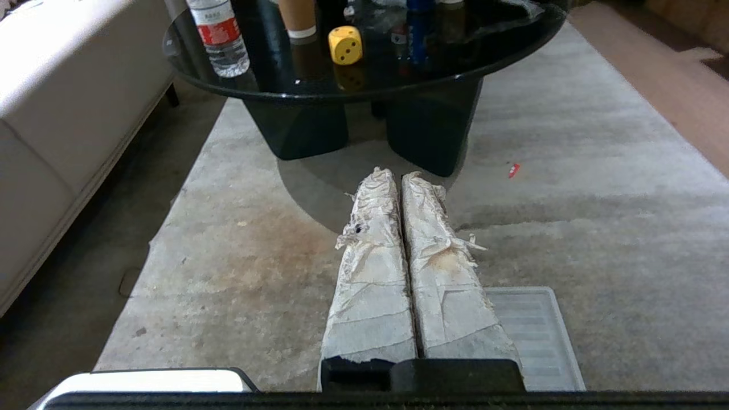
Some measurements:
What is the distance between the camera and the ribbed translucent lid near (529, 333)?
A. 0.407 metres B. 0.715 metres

B

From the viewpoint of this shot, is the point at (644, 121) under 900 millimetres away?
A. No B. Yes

A

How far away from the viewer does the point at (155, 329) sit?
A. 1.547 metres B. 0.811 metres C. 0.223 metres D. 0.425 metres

B

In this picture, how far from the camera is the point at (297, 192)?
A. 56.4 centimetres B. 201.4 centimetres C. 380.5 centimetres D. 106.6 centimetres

D

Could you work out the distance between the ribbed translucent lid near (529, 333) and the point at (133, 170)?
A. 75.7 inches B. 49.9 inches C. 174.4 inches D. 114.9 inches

B

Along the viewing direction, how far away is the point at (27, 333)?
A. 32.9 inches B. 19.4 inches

A

